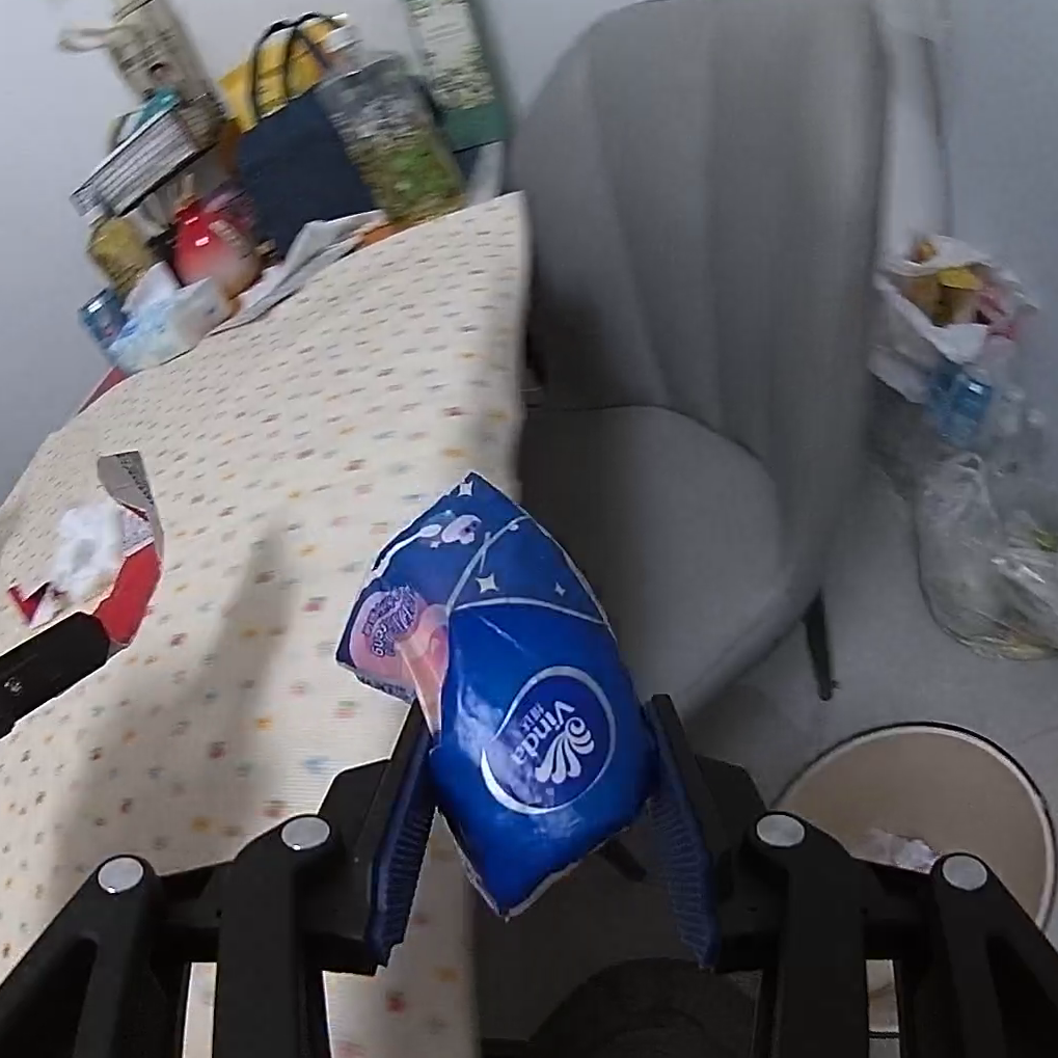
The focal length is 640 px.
What's farther from the viewpoint: the blue wrapper or the trash bin near (938, 786)? Format: JSON Answer: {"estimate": "trash bin"}
What would you say the width of the blue wrapper is (cm)? Roughly is fine. Format: JSON Answer: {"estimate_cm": 4}
